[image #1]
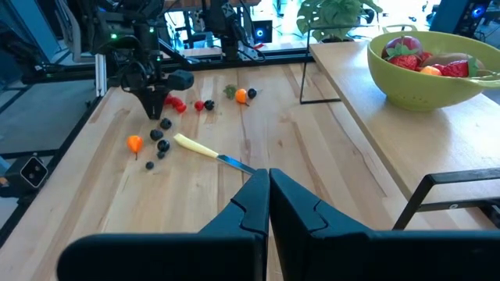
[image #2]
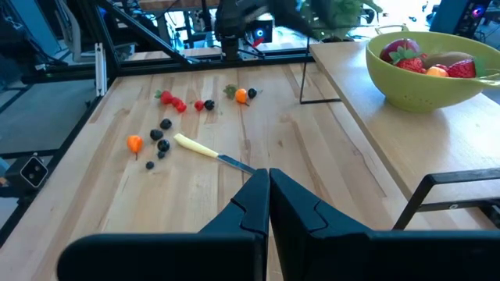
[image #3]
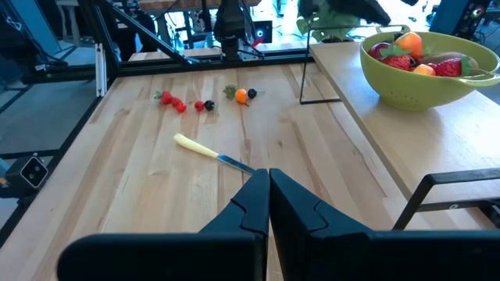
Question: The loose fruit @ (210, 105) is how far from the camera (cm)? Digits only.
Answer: 61.0

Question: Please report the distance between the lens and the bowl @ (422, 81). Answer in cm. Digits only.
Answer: 27.2

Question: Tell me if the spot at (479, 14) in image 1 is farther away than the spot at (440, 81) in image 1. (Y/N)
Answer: Y

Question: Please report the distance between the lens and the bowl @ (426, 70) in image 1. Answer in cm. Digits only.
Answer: 28.5

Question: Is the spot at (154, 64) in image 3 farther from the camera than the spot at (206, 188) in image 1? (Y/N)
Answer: Y

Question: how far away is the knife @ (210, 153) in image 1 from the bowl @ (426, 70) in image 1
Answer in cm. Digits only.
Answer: 35.9

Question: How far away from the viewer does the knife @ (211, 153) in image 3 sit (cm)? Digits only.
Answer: 49.2

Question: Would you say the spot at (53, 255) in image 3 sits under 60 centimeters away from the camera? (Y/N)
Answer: Y

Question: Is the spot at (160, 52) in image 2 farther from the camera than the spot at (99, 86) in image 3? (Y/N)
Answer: Y

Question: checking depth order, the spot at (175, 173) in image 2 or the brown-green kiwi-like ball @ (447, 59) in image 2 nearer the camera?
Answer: brown-green kiwi-like ball @ (447, 59) in image 2

